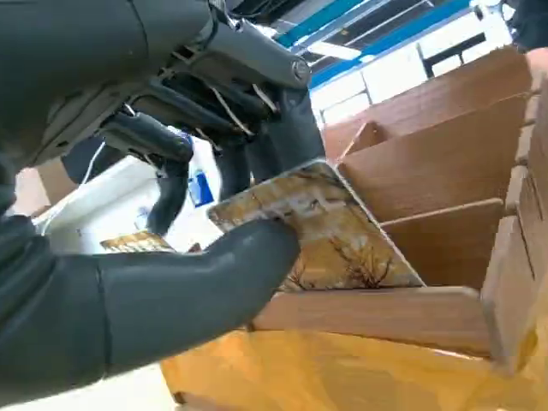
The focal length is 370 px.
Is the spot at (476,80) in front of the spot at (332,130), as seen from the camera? Yes.
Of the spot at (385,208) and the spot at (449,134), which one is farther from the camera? The spot at (385,208).
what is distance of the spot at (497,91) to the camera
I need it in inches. Roughly 9.0 inches.
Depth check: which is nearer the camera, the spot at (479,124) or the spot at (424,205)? The spot at (479,124).
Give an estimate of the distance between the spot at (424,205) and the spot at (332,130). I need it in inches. Roughly 4.1 inches.
